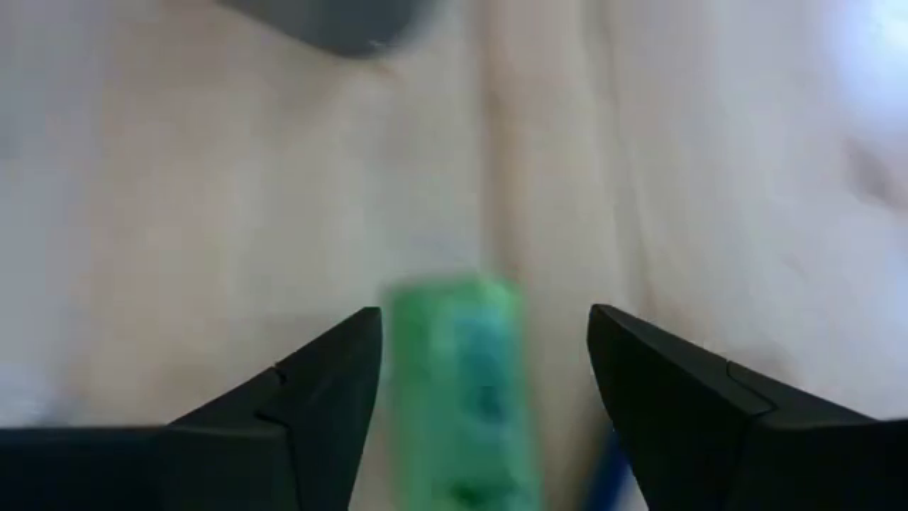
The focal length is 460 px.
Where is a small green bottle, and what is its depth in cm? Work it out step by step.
Position in the image: (464, 459)
Opposite edges: (391, 402), (526, 391)
Span in pixels = √((526 − 391)² + (402 − 391)²) = 135 px
True span ≈ 3.4 cm
Distance = focal length × true span / span in pixels = 460 × 3.4 / 135 = 11.6 cm
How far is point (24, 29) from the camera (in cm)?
17.4
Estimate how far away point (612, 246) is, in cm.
14.6
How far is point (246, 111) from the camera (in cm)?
16.2
